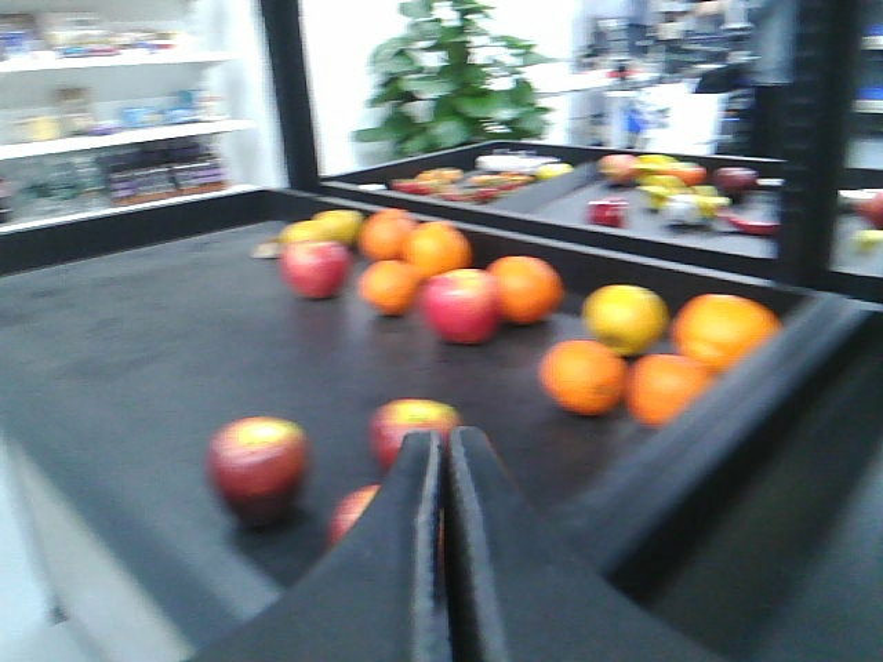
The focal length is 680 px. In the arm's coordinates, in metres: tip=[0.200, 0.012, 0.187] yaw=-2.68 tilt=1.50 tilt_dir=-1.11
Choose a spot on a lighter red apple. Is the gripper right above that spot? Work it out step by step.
Lighter red apple: at (258, 454)
Going straight down, the gripper lands: below the image
Error right in the image ≈ -0.127 m
Error up in the image ≈ 0.320 m
Image right, in the arm's axes = (cos(yaw), sin(yaw)) = (cos(-2.68), sin(-2.68)) = (-0.895, -0.445)
Image up, in the arm's axes = (-sin(yaw), cos(yaw)) = (0.445, -0.895)
Move = error right × image right + error up × image up = -0.127 × (-0.895, -0.445) + 0.320 × (0.445, -0.895) = (0.256, -0.230) m
New position = tip + move = (0.200, 0.012) + (0.256, -0.230) = (0.456, -0.218) m
Length of the move = √(0.256² + (-0.230)²) = 0.344 m
Lined up (within 0.02 m)? 0.344 ≥ 0.02, so no
